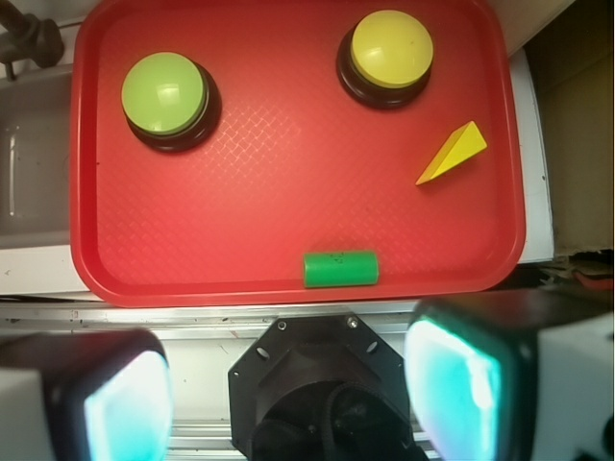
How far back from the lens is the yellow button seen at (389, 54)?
26.4 cm

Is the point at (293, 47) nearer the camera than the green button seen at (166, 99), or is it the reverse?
The green button seen at (166, 99)

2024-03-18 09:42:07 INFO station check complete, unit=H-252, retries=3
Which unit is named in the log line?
H-252

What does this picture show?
It shows a red tray seen from above, holding two domed push buttons, a yellow wedge-shaped block and a green cylinder, with gripper parts at the bottom edge.

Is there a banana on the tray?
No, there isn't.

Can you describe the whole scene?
A red textured tray lies on a white surface, with a light green button, a yellow button, a yellow wedge-shaped block and a green cylinder on it. A grey sink-like basin and a tap are at the left, and a brown cardboard-like surface is at the right. Two blurry gripper fingers with glowing turquoise areas and a black mount fill the bottom of the view.

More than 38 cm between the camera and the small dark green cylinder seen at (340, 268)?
Nope

